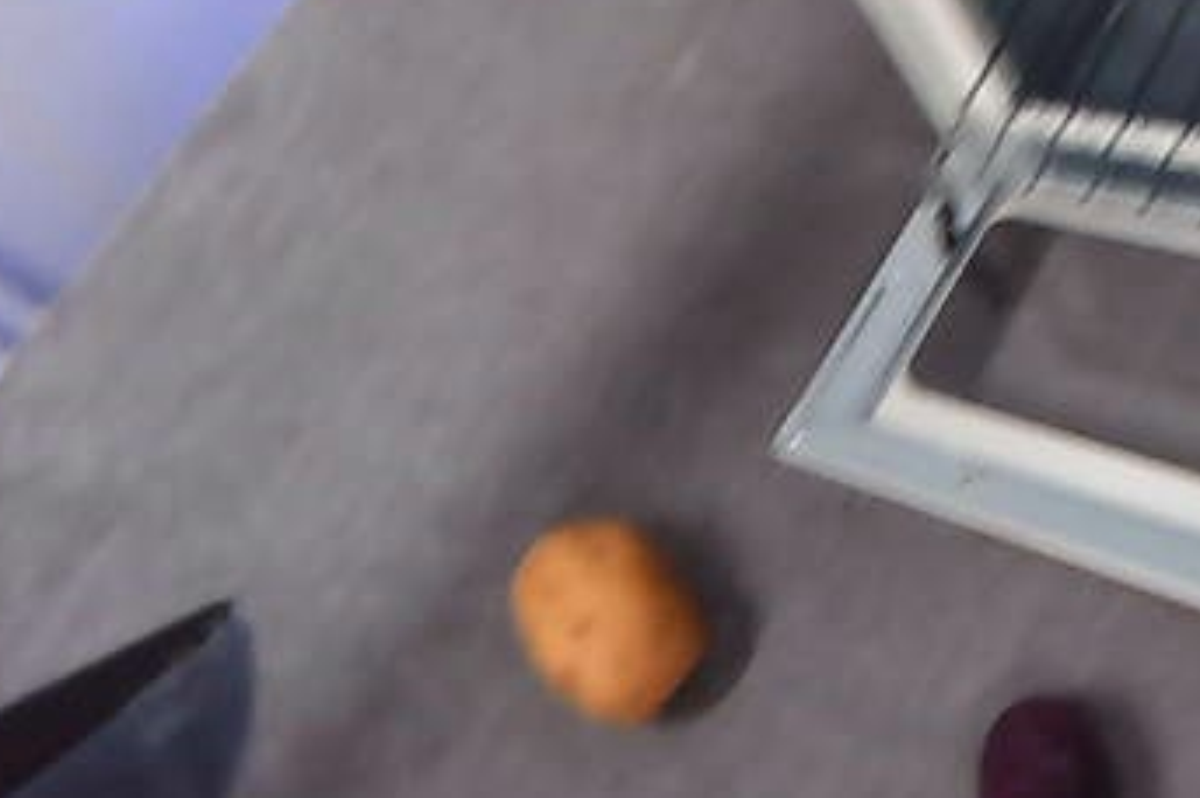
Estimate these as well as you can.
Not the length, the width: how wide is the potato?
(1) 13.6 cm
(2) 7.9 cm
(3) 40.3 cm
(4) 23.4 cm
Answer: 2
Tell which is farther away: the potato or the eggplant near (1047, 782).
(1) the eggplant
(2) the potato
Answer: 2
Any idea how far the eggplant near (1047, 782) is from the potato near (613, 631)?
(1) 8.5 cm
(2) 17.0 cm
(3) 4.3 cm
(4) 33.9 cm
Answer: 2
